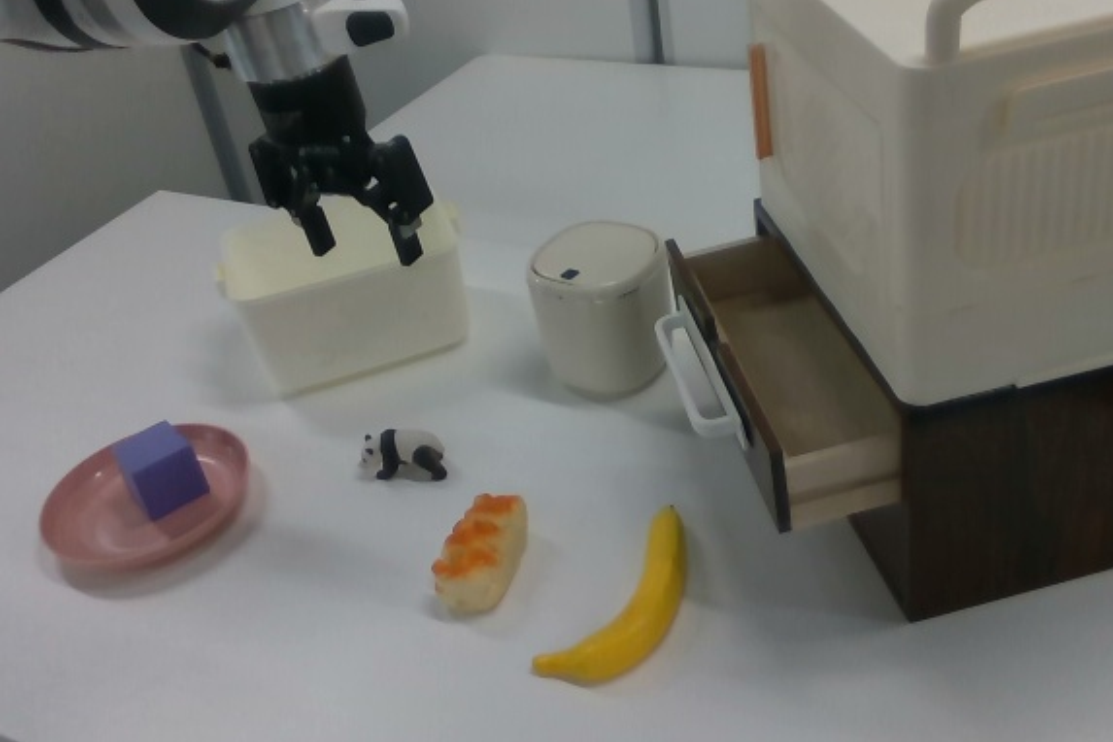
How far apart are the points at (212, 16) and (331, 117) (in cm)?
13.7
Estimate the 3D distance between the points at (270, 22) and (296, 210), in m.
0.182
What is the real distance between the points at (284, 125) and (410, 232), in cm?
12.3
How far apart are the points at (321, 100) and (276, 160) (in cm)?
10.5
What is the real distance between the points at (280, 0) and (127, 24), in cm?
11.1
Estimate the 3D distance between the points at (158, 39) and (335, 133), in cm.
15.4
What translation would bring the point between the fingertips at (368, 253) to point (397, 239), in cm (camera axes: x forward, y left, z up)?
-4.4, -3.2, 0.8
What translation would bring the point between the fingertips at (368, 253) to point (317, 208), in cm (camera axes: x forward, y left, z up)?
0.6, 4.3, 3.7
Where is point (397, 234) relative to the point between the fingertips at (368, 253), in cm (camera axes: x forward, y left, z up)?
-4.6, -3.2, 1.2
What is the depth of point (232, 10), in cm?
74.5
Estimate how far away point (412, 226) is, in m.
0.914
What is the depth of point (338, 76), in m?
0.852
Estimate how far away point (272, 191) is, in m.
0.942
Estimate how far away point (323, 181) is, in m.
0.909
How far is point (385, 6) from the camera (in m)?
0.834
